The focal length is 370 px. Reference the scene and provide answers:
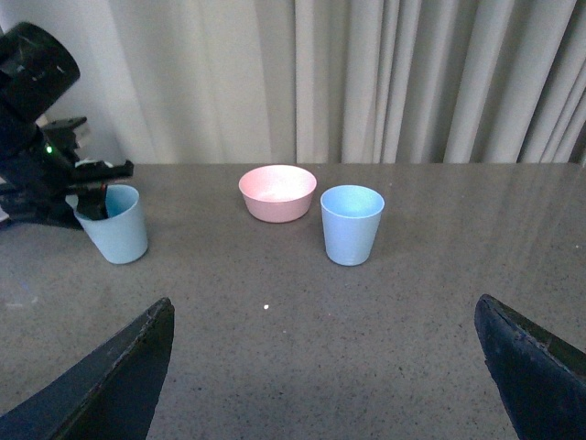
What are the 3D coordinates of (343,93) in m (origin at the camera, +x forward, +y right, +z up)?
(0.672, 0.093, 0.241)

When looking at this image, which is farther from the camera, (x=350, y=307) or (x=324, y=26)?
(x=324, y=26)

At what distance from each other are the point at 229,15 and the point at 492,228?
0.527m

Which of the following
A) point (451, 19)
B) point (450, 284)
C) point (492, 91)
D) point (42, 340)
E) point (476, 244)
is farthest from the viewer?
point (492, 91)

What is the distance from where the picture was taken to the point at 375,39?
0.580 meters

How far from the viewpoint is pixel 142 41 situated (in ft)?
2.009

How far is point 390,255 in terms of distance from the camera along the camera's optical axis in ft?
1.593

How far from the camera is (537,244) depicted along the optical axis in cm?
50.3

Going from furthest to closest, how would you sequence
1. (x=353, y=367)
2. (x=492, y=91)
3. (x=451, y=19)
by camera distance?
1. (x=492, y=91)
2. (x=451, y=19)
3. (x=353, y=367)

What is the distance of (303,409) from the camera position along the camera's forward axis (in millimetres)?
313

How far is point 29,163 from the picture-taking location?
33.2 centimetres

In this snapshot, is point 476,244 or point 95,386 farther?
point 476,244

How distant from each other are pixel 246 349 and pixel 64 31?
0.613 m

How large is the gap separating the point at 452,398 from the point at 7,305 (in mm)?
483

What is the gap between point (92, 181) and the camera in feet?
1.291

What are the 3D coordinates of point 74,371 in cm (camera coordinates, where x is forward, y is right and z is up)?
(7.0, -4.3, -2.9)

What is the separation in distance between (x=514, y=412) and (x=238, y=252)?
1.403 feet

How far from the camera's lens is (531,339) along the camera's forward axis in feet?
0.259

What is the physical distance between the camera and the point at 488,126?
2.306 ft

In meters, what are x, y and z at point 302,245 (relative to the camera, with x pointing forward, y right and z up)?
(0.506, 0.013, -0.029)

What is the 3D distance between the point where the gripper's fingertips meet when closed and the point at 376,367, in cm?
28.0

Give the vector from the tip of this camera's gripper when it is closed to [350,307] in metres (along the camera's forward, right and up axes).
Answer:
(0.309, 0.056, -0.071)

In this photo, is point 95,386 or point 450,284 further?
point 450,284

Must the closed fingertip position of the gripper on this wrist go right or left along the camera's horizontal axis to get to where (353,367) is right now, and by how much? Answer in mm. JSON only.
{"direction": "right", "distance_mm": 50}

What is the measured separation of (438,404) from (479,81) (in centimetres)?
55.1

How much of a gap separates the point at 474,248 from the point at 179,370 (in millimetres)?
401

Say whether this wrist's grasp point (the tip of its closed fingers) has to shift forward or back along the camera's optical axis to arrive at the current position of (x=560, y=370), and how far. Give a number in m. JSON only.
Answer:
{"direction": "back", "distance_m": 0.029}
